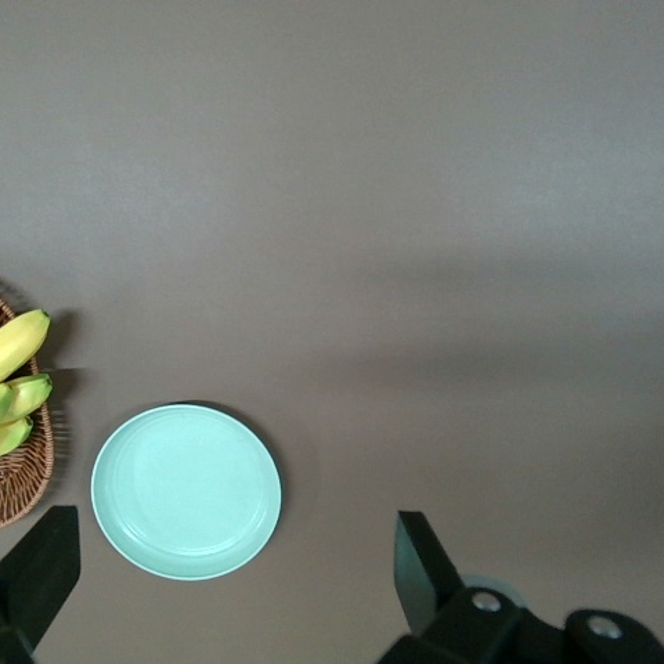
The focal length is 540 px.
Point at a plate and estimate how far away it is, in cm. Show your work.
Position in the image: (187, 483)
Edges: (91, 492), (280, 492)
Size in the image = 280 - 91 = 189 px
True size ≈ 19.8 cm
Depth = focal length × true size / size in the image = 540 × 19.8 / 189 = 56.6 cm
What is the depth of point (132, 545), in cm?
58.5
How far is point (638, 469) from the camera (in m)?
0.571
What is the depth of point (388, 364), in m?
0.553
